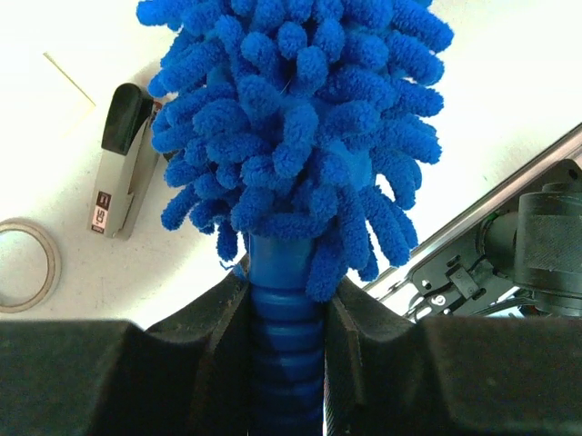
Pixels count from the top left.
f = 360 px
<question>Assess if the point at (56,120) is at a larger distance from the camera than the point at (231,285). Answer yes or no.</question>
<answer>yes</answer>
<question>I'm trying to figure out if the point at (484,267) or the point at (272,420) is closer to the camera. Which?</question>
<answer>the point at (272,420)</answer>
<question>Guess how far the point at (272,362) is from the lens. In m, please.</question>
<answer>approximately 0.105 m</answer>
<question>Can you estimate how far the point at (265,94) is from the point at (56,120)? In m, please.</question>
<answer>approximately 0.380 m</answer>
<question>Work out how far the point at (265,94) is from the camera's viewpoint. In m, please.</question>
<answer>approximately 0.089 m</answer>
<question>What depth would a depth sensor at the camera report for the point at (202,35)? In m, please.</question>
<answer>approximately 0.101 m</answer>
